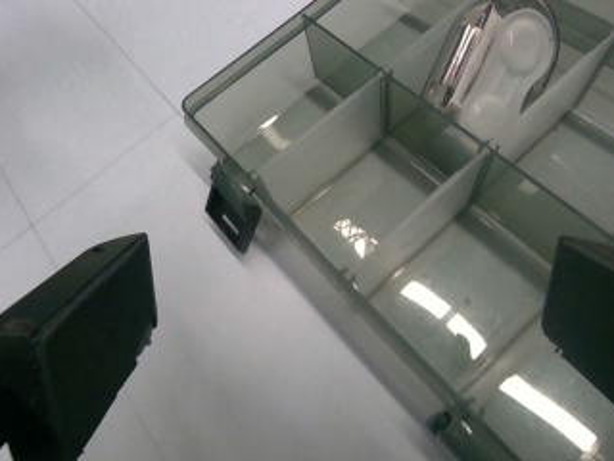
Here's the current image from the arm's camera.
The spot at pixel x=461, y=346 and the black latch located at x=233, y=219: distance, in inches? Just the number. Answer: 3.9
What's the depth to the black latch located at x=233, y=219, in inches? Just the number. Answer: 6.7
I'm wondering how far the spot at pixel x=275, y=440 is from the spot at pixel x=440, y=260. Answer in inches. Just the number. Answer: 3.6
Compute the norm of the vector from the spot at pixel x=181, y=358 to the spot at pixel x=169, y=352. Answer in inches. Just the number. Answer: 0.2
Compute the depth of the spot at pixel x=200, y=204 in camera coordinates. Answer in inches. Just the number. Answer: 7.7
